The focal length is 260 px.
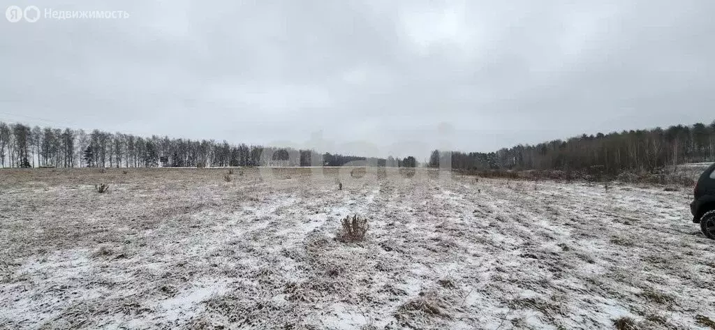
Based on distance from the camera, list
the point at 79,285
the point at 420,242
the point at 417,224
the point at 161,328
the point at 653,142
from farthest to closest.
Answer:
the point at 653,142 > the point at 417,224 > the point at 420,242 > the point at 79,285 > the point at 161,328

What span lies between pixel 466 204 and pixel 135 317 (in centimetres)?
1187

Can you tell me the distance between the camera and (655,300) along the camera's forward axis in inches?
149

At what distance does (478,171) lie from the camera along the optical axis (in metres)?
49.1

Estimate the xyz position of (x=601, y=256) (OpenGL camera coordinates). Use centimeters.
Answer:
(537, -201, -561)

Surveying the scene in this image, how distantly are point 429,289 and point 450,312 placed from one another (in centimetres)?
62

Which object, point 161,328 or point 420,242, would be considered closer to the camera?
point 161,328

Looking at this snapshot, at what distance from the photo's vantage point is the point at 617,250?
5984 mm

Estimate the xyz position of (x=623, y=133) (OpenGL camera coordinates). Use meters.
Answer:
(70.68, 8.36, -67.88)

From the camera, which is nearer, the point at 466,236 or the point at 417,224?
the point at 466,236

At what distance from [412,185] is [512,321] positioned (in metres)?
17.0

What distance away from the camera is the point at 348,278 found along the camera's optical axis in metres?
4.43

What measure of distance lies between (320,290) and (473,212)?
26.1 ft

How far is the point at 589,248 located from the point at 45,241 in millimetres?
12990

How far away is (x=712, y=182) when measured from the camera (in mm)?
6715

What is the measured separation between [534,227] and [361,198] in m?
7.48

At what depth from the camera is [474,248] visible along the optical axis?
5.97 metres

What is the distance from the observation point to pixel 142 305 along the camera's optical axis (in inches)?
141

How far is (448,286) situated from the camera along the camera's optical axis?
420 cm

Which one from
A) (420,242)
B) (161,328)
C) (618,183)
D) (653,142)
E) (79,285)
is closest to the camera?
(161,328)

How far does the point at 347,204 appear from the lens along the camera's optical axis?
11.6 meters

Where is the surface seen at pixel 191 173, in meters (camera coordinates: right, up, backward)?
(-21.51, -1.09, -33.09)
